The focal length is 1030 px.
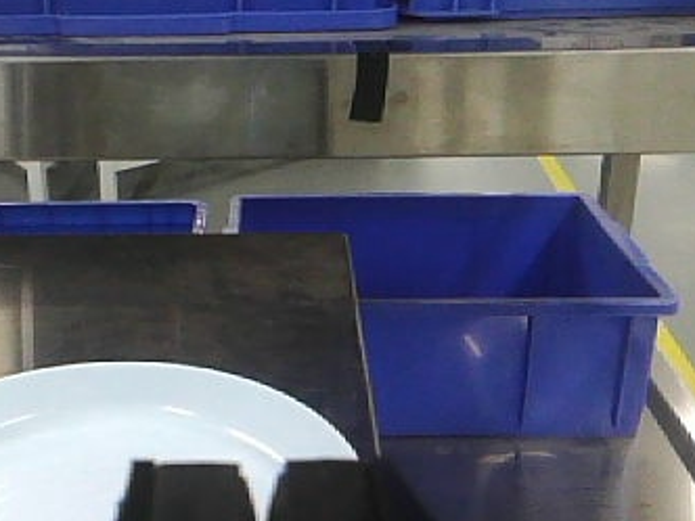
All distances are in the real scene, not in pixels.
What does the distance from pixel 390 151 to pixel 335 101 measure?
4.4 centimetres

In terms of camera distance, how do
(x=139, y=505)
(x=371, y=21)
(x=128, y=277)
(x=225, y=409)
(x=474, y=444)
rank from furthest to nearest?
(x=474, y=444) → (x=371, y=21) → (x=128, y=277) → (x=225, y=409) → (x=139, y=505)

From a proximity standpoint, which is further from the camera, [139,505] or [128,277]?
[128,277]

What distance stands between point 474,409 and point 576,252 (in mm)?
309

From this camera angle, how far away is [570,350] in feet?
3.918

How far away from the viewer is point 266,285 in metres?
0.537

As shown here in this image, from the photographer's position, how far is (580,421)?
1.237m

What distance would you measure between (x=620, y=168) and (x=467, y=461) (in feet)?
1.403

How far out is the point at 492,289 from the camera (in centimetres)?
147.2

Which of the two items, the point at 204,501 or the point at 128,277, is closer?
the point at 204,501

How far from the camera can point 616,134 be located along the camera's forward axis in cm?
59.5

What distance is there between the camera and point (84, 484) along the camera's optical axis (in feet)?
1.212

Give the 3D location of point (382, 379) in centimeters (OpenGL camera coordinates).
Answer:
(3.9, -13.7, -119.3)

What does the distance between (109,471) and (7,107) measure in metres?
0.273

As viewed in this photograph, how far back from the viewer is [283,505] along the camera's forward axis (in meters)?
0.107

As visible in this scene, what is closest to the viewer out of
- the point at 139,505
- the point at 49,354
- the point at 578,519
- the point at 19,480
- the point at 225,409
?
the point at 139,505

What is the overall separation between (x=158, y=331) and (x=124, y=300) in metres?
0.040

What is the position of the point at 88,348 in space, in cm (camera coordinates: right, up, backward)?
(-12.0, -4.1, -47.4)

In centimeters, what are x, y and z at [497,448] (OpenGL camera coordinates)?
(16.9, -21.5, -120.7)

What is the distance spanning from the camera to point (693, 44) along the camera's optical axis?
0.593 metres

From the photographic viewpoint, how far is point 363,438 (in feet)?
1.340

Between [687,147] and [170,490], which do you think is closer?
[170,490]

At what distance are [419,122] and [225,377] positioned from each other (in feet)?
0.764
